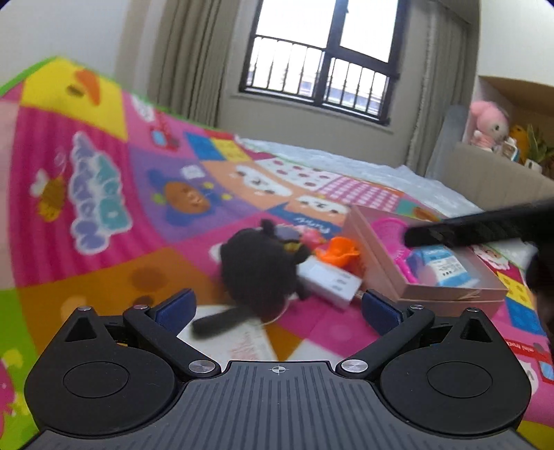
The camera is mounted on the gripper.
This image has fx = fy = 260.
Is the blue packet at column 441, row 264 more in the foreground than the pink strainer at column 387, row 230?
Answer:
yes
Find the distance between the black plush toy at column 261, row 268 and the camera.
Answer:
21.5 cm
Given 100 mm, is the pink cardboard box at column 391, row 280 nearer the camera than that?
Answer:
no
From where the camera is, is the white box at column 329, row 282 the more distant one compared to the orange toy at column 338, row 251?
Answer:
no
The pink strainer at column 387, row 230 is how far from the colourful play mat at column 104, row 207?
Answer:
38.0 cm
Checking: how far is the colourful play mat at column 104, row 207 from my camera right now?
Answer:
25.1 cm
